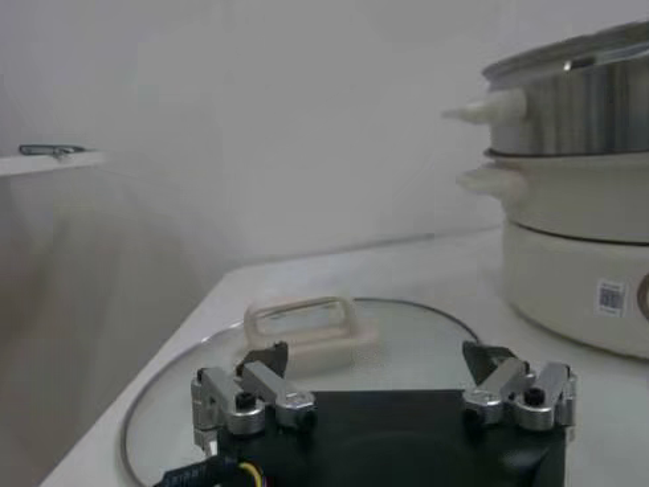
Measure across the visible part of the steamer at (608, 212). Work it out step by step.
True size ≈ 20.5 cm
Edge pixels: (608, 29), (608, 351)
Apparent size = 351 - 29 = 322 px
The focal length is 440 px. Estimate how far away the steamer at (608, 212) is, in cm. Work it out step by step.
Depth = focal length × true size / apparent size = 440 × 20.5 / 322 = 28.0 cm
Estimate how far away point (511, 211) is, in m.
0.357
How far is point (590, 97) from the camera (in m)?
0.267
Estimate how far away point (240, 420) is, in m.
0.153
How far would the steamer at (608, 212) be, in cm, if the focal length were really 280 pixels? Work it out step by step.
Depth = focal length × true size / apparent size = 280 × 20.5 / 322 = 17.8 cm
